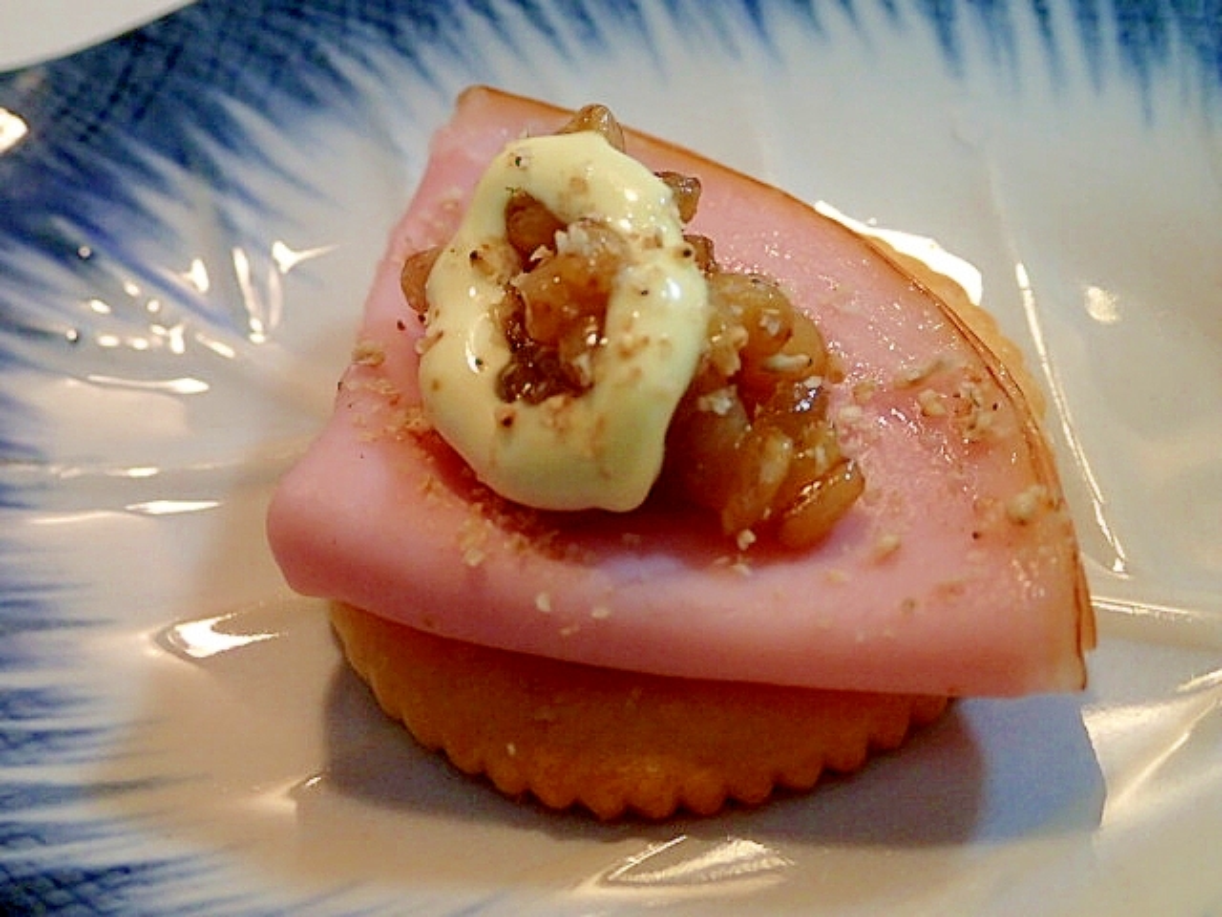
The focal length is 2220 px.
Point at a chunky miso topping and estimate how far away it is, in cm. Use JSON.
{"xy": [621, 342], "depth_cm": 13.2}
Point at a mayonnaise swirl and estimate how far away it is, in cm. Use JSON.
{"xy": [627, 354], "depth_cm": 13.1}
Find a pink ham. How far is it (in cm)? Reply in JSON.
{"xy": [669, 570], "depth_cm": 13.8}
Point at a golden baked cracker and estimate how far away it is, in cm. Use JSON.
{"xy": [617, 725], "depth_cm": 14.5}
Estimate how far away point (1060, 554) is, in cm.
13.7
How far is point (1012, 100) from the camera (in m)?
0.192
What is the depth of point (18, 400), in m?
0.168
